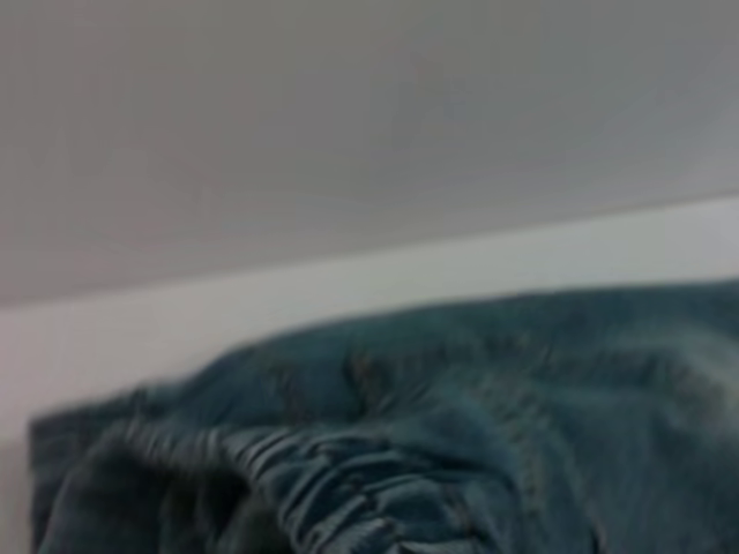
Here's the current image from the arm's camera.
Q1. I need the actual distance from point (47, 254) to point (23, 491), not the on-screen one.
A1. 101 millimetres.

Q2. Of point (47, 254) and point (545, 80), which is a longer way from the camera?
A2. Point (545, 80).

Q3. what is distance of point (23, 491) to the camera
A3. 251 millimetres.

